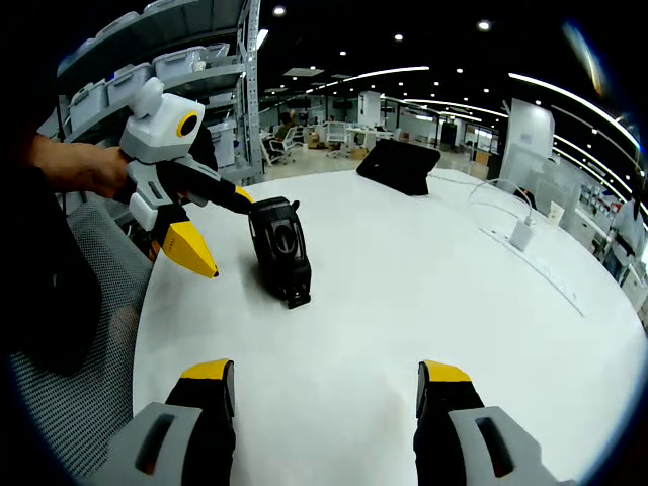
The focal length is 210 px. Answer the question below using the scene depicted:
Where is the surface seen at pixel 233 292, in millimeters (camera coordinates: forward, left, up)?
(223, 104, -39)

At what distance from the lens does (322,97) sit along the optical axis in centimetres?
472.2

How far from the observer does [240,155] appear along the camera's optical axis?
121.4 cm

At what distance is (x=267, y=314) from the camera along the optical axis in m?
0.20

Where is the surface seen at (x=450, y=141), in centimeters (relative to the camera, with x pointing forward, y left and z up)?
(435.3, -325.3, 305.8)

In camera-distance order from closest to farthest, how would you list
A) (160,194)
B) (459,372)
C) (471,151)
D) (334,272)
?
(459,372), (160,194), (334,272), (471,151)

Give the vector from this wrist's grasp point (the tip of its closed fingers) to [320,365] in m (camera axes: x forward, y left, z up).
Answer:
(0.032, 0.009, -0.025)

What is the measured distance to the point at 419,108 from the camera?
451.5cm

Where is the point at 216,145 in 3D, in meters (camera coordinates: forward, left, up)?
(0.892, 0.569, 0.579)

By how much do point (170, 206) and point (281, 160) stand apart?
172.02 inches

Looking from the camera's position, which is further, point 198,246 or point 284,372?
point 284,372

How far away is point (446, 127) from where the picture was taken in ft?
14.20

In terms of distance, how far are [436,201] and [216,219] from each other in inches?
19.29

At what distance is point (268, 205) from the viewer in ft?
0.65

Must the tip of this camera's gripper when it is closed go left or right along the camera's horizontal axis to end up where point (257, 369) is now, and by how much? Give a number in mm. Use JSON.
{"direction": "left", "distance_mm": 60}

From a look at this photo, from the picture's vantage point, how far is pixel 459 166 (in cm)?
363.2

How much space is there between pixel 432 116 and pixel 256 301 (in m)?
6.55

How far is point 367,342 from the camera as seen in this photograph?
0.572 feet

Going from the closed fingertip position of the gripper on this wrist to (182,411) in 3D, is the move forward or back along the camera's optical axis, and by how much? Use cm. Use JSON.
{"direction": "back", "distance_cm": 7.7}

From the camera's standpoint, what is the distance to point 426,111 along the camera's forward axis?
4.50m

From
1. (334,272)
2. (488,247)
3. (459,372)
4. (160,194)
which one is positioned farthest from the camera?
(488,247)

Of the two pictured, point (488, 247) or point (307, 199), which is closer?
point (488, 247)

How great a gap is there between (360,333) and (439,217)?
320 mm

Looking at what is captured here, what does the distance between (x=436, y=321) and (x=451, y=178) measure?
27.76 inches

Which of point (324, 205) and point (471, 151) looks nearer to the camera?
point (324, 205)

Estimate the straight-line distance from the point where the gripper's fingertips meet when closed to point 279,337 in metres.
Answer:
0.07

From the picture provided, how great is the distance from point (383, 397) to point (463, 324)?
11.6 centimetres
